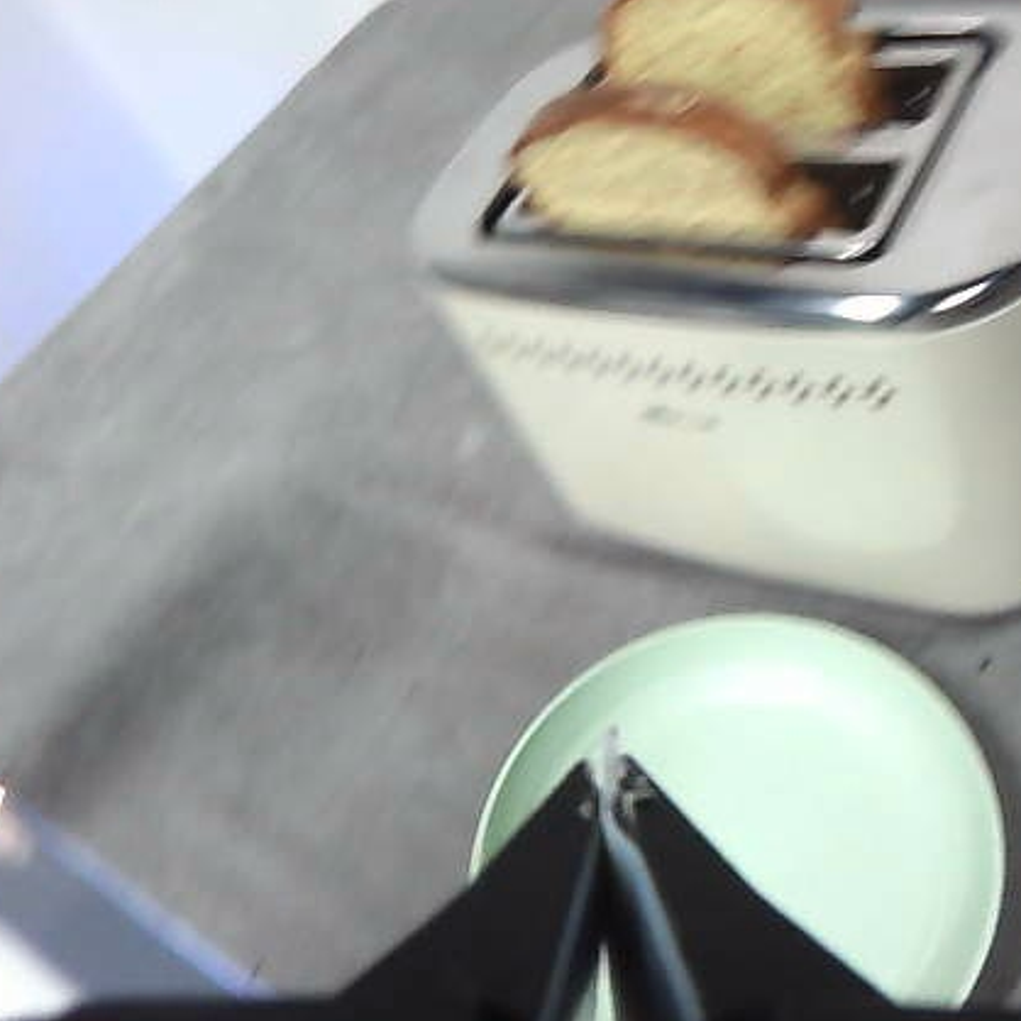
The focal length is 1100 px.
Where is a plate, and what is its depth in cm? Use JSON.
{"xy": [831, 802], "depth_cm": 42.4}
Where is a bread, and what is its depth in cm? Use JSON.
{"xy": [665, 167], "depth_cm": 34.9}
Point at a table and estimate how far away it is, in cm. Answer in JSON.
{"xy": [225, 509], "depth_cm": 66.7}
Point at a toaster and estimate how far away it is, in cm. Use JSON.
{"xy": [831, 436], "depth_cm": 36.9}
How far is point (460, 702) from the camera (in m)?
0.518
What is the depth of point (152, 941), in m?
0.501
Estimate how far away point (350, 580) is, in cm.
59.4
